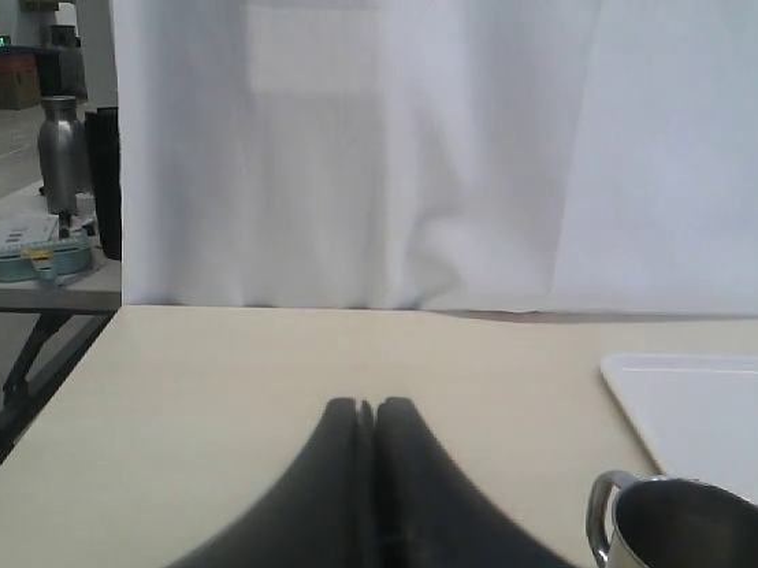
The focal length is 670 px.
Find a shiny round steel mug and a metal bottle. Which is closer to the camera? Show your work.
Shiny round steel mug: pixel (693, 550), depth ≈ 32.8 cm
Metal bottle: pixel (60, 136), depth ≈ 102.2 cm
Compare the depths: 32.8 < 102.2
Closer: shiny round steel mug
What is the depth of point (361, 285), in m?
0.712
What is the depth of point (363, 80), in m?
0.620
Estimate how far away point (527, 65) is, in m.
0.614
